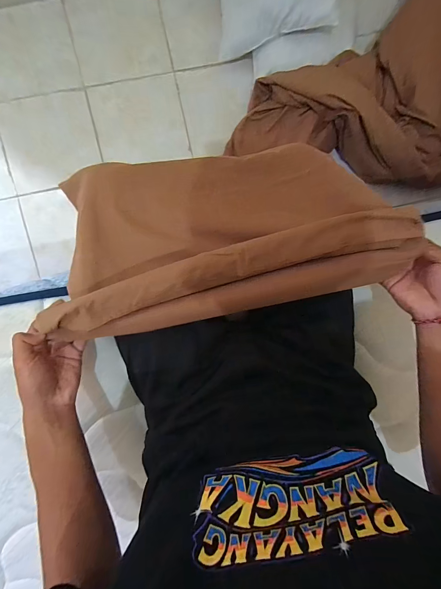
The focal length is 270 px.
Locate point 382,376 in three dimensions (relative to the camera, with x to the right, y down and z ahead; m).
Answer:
(0.291, 0.147, 0.478)

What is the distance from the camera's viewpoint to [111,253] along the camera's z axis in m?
0.361

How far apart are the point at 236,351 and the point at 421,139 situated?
0.925 meters

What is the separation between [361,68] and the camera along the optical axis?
788mm

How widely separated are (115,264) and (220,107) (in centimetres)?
81.7

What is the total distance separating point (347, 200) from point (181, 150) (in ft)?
2.464

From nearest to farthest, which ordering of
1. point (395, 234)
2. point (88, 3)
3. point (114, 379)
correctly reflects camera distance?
point (395, 234) < point (114, 379) < point (88, 3)

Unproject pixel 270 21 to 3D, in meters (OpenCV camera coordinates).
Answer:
(0.143, -0.785, 0.767)

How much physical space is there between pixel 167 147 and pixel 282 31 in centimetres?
47.1

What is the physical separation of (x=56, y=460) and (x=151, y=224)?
32.1 centimetres

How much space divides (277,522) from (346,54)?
114.2 cm

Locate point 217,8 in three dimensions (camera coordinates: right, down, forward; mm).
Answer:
(-9, -931, 869)

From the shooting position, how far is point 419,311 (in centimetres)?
32.2

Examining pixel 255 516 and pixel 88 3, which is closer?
pixel 255 516

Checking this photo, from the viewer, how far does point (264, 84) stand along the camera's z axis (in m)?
0.801

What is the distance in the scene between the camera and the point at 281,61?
34.13 inches

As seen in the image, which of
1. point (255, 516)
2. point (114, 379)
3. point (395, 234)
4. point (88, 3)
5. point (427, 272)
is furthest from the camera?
point (88, 3)

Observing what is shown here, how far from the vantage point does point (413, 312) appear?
1.079ft

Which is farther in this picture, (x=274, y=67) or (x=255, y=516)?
(x=274, y=67)

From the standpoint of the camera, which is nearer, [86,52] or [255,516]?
[255,516]

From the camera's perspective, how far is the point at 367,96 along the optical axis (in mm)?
745

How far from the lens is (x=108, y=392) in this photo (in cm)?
43.7

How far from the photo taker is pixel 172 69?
35.88 inches
